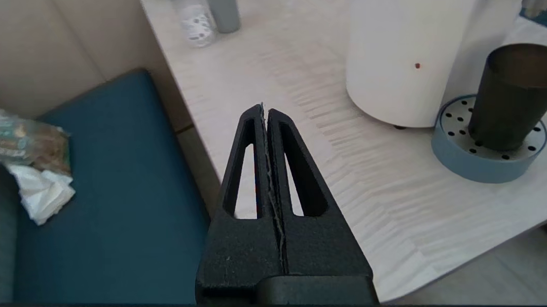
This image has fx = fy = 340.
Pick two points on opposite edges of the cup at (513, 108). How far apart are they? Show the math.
Physical size ≈ 13.0 cm
Edges: (501, 150), (533, 44)
Size in the image = sqrt((533 - 501)^2 + (150 - 44)^2) = 111 px
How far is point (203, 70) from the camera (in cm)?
76.0
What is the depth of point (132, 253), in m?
0.827
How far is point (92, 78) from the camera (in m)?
1.385
